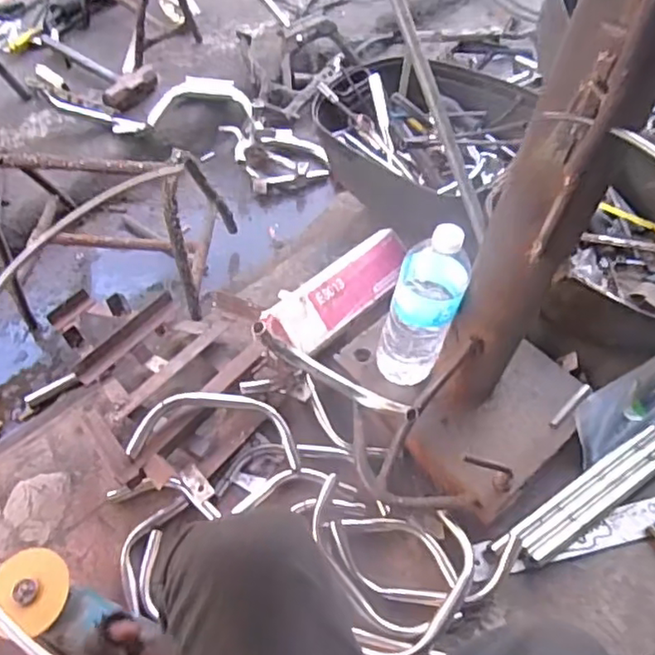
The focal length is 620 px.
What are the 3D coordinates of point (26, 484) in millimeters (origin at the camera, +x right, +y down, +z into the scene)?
(-411, 214, 802)

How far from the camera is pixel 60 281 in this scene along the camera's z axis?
1.219 metres

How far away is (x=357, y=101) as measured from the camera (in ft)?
3.842

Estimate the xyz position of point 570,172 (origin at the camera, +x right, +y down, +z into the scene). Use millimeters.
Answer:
(205, -131, 549)

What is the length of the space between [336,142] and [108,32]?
94.1cm

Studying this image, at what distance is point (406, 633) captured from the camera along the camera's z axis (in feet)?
2.338

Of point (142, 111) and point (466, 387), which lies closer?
point (466, 387)

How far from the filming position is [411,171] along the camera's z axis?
1126 mm

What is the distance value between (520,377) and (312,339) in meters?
0.300

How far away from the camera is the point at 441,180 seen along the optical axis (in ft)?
3.661

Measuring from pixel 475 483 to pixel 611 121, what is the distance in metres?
0.455

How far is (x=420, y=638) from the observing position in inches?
28.00

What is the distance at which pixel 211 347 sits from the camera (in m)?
0.940

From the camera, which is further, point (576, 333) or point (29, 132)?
point (29, 132)

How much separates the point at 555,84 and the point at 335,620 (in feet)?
1.568

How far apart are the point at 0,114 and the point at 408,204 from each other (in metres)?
0.985

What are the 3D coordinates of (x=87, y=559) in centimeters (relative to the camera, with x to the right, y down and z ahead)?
(-30.7, 29.7, 75.5)

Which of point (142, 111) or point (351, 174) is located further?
point (142, 111)

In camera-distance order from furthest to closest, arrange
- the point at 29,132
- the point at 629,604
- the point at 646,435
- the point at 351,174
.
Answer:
the point at 29,132 → the point at 351,174 → the point at 646,435 → the point at 629,604

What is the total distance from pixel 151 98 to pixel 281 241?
19.83 inches

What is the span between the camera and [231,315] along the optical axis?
37.07 inches

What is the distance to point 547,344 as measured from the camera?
0.981 m

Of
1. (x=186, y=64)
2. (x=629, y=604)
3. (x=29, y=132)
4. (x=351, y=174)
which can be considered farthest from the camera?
(x=186, y=64)
